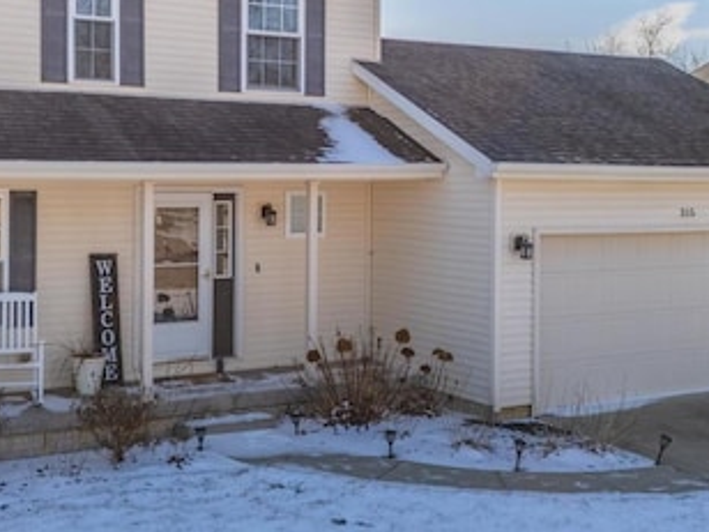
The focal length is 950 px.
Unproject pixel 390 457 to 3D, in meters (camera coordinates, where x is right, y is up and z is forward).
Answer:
(0.29, -1.64, 8.46)

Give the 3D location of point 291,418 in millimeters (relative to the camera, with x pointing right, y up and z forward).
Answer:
(-637, -1491, 9517)

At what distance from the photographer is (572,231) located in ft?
34.5

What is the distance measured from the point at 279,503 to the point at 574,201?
507 centimetres

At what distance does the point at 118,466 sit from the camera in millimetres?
8027

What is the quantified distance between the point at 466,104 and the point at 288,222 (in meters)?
2.54

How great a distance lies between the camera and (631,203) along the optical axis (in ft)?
36.4

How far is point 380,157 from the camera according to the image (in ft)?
34.1

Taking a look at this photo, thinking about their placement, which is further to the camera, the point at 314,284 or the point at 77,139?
the point at 314,284

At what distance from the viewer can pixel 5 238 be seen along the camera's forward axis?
30.7 ft

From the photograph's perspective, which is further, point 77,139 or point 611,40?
point 611,40

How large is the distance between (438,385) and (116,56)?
5.03m

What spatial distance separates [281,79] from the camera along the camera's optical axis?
11366mm

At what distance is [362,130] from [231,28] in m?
1.94

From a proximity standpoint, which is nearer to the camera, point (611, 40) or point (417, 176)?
point (417, 176)

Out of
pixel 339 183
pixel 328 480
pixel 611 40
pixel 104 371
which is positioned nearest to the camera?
pixel 328 480

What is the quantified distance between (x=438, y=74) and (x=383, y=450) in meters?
5.64

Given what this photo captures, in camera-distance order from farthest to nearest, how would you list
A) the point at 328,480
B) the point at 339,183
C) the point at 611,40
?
the point at 611,40 > the point at 339,183 > the point at 328,480

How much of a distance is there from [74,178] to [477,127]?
14.7 feet

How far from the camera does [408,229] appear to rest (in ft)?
36.3

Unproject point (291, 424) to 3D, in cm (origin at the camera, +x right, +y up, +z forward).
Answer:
(-63, -153, 937)

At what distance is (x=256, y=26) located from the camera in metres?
11.1

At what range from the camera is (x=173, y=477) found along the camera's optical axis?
25.3 ft
